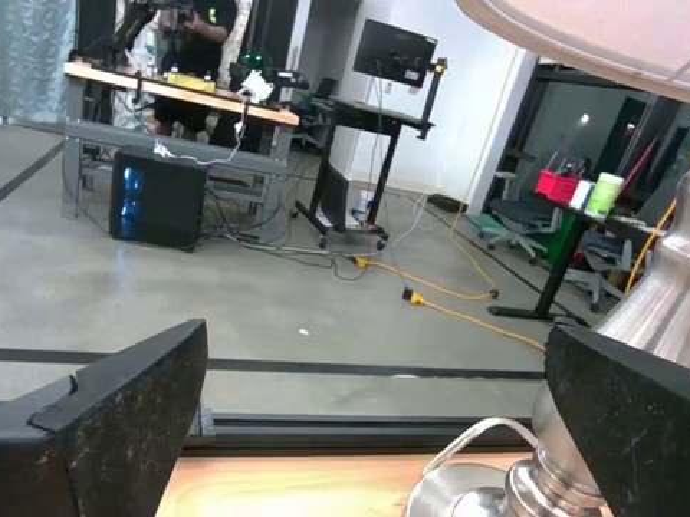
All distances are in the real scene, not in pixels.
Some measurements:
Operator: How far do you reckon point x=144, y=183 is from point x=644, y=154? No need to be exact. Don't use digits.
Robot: three hundred twenty-three centimetres
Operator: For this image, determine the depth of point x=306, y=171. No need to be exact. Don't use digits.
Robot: four hundred forty-seven centimetres
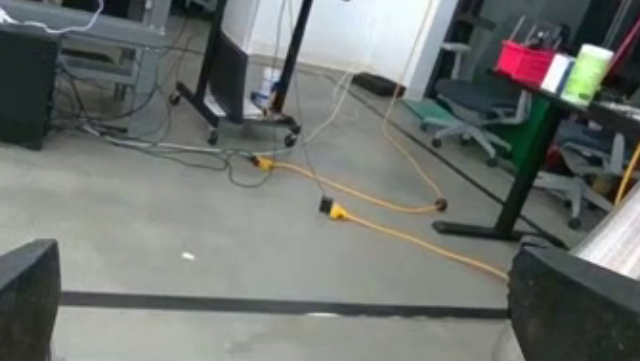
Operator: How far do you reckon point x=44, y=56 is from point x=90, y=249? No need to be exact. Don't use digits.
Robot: ninety-three centimetres
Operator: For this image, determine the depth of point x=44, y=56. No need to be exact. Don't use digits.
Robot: two hundred thirty-four centimetres
